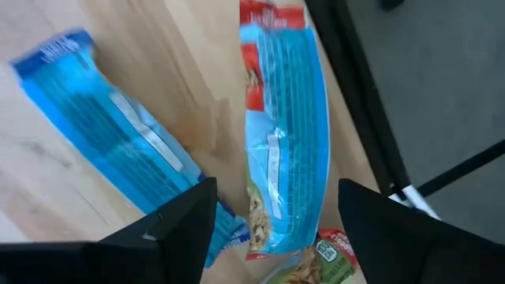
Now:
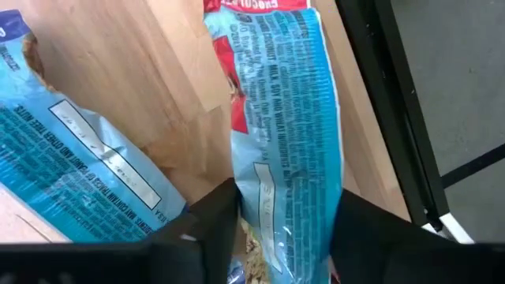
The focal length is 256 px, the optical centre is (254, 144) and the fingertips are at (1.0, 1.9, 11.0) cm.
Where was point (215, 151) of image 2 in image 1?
[223, 133]
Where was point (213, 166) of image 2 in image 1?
[220, 146]
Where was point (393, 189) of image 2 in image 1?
[364, 164]
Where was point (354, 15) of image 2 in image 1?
[329, 33]
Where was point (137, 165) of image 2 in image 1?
[166, 139]
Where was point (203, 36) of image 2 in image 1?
[214, 45]
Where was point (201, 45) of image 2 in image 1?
[213, 51]
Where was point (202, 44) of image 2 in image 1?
[214, 50]
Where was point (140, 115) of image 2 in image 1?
[166, 103]
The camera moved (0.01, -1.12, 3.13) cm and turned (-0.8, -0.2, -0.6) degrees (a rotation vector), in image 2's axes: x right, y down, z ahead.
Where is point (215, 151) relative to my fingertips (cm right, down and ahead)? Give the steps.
Same point in image 1: (223, 133)
Lens distortion: small
With the camera's turn undone = (223, 133) rotated by (0.8, 0.2, 0.6) degrees = (224, 129)
Disparity in y = 129 − 151 = -22 px
Pixels from centre = 129 − 144 = -15 px
Depth = (focal length × move down − pixels from centre × move ahead) / disparity = (256 × (-1.12) − (-15) × 3.13) / (-22) = (-286.72 − (-46.95)) / (-22) = -239.77 / (-22) = 10.9 cm
Right of the camera = (x − centre x) × depth / focal length = (215 − 254) × 10.9 / 256 = -1.7 cm
Down from the camera = (y − centre y) × depth / focal length = (151 − 144) × 10.9 / 256 = 0.3 cm
Offset = (right, down, depth) − fingertips = (-1.7, 0.3, 10.9) − (1.0, 1.9, 11.0) = (-2.7, -1.6, -0.1) cm
Between the fingers? maybe
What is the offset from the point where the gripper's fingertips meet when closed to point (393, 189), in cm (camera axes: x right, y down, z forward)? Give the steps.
Same point in image 1: (364, 164)
Lens distortion: small
With the camera's turn undone = (364, 164) rotated by (0.8, 0.2, 0.6) degrees = (365, 162)
Disparity in x = 365 − 393 = -28 px
Pixels from centre = 365 − 254 = 111 px
Depth = (focal length × move right − pixels from centre × move ahead) / disparity = (256 × 0.01 − 111 × 3.13) / (-28) = (2.56 − 347.43) / (-28) = -344.87 / (-28) = 12.3 cm
Right of the camera = (x − centre x) × depth / focal length = (393 − 254) × 12.3 / 256 = 6.7 cm
Down from the camera = (y − centre y) × depth / focal length = (189 − 144) × 12.3 / 256 = 2.2 cm
Offset = (right, down, depth) − fingertips = (6.7, 2.2, 12.3) − (1.0, 1.9, 11.0) = (5.7, 0.3, 1.3) cm
Between the fingers? no
